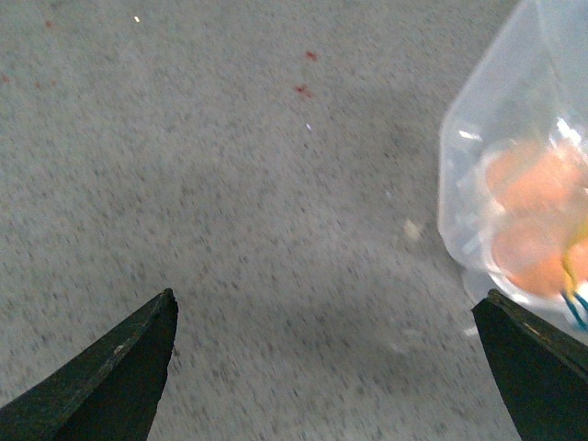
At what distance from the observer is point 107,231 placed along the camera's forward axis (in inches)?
9.17

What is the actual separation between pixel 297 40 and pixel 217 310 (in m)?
0.258

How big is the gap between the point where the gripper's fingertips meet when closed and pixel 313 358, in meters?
0.106

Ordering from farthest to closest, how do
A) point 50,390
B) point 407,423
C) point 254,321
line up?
point 254,321
point 407,423
point 50,390

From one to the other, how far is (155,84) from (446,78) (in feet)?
0.809

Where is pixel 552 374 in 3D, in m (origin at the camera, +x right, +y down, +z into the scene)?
(0.054, 0.031, 0.075)

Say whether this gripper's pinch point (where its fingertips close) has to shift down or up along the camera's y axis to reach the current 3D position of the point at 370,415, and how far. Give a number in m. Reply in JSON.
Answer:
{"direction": "down", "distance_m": 0.073}

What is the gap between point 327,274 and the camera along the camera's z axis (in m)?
0.220

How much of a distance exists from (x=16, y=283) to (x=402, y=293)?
0.228 m

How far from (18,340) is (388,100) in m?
0.297

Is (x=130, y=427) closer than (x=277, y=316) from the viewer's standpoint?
Yes

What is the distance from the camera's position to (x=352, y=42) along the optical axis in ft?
1.101

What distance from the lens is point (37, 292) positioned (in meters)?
0.212

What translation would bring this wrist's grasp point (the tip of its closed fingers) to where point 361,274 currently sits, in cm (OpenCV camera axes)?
(3.2, 0.7, 11.8)

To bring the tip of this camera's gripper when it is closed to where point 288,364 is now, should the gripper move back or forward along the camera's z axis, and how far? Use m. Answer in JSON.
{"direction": "forward", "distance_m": 0.092}

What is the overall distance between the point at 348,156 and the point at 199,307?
0.146 meters

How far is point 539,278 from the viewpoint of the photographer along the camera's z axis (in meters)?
0.173

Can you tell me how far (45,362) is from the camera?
0.634 feet

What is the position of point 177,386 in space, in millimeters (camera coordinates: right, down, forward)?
(-60, 83, 188)

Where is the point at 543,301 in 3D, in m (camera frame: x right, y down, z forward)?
(0.122, 0.037, 0.178)

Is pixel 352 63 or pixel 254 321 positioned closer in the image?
pixel 254 321

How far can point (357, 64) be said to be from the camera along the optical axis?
1.048 feet

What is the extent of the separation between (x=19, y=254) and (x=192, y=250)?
0.107m

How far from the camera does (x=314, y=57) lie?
324 millimetres

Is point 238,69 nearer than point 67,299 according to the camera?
No

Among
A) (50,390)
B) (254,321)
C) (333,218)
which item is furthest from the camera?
(333,218)

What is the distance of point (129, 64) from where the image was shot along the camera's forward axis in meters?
0.318
